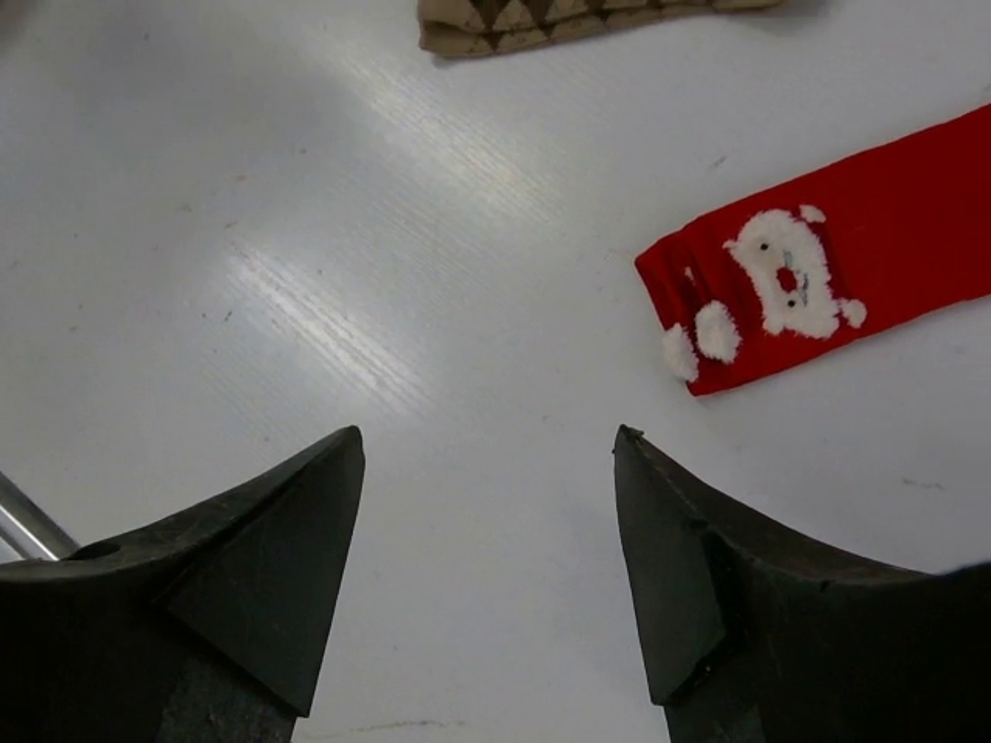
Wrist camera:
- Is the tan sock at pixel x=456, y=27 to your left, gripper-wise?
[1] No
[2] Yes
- [2] Yes
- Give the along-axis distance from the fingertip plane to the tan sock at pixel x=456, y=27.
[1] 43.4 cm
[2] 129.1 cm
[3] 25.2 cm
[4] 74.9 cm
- [3] 25.2 cm
